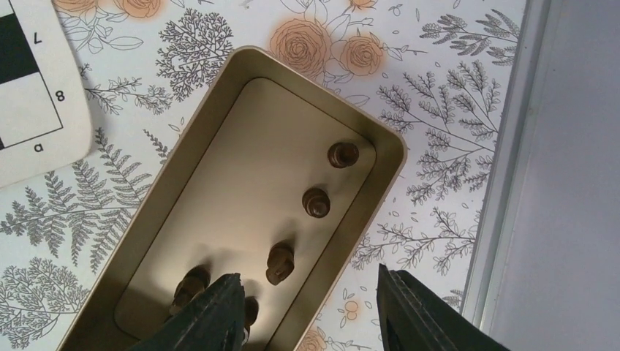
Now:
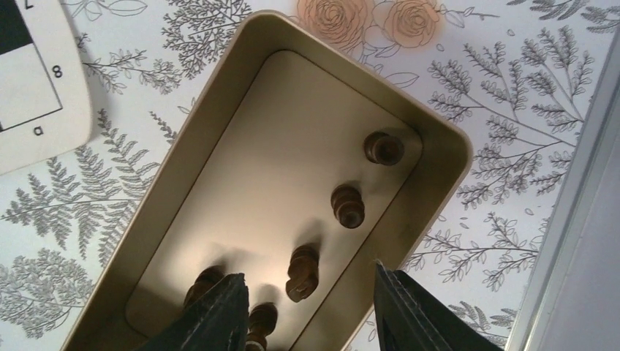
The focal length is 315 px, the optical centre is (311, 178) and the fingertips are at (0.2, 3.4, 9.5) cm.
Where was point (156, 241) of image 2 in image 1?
[146, 246]
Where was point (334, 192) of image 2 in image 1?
[305, 193]
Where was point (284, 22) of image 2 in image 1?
[260, 55]
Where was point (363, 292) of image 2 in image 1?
[330, 281]
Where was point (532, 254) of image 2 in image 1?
[471, 241]
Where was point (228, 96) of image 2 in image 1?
[215, 114]
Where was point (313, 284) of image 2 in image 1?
[288, 269]
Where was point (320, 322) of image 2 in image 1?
[295, 311]
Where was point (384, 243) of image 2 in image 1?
[349, 236]
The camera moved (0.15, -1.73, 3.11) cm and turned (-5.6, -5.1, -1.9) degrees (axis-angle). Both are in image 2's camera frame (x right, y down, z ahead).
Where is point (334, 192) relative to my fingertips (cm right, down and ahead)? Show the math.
Same point in image 1: (305, 193)
Lens distortion: small
Corrected for the turn = (305, 193) rotated by (5.6, 5.1, 1.9) degrees = (333, 162)
Parallax in y = 162 − 192 = -30 px
Pixels from centre = 162 − 178 = -16 px
Depth = (focal length × move down − pixels from centre × move ahead) / parallax = (315 × (-1.73) − (-16) × 3.11) / (-30) = (-544.95 − (-49.76)) / (-30) = -495.19 / (-30) = 16.5 cm
Right of the camera = (x − centre x) × depth / focal length = (334 − 311) × 16.5 / 315 = 1.2 cm
Down from the camera = (y − centre y) × depth / focal length = (192 − 178) × 16.5 / 315 = 0.7 cm
From the fingertips = (right, down, depth) − fingertips = (1.2, 0.7, 16.5) − (0.2, 3.4, 9.5) = (1.0, -2.7, 7.0) cm
Between the fingers? no
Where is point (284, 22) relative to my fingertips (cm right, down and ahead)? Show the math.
Same point in image 1: (260, 55)
Lens distortion: small
Corrected for the turn = (260, 55) rotated by (5.6, 5.1, 1.9) degrees = (292, 18)
Parallax in x = 292 − 284 = 8 px, too small to triangulate
Estimated depth ≈ 11.5 cm
Right of the camera = (x − centre x) × depth / focal length = (284 − 311) × 11.5 / 315 = -1.0 cm
Down from the camera = (y − centre y) × depth / focal length = (22 − 178) × 11.5 / 315 = -5.7 cm
From the fingertips = (right, down, depth) − fingertips = (-1.0, -5.7, 11.5) − (0.2, 3.4, 9.5) = (-1.2, -9.1, 2.0) cm
Between the fingers? no
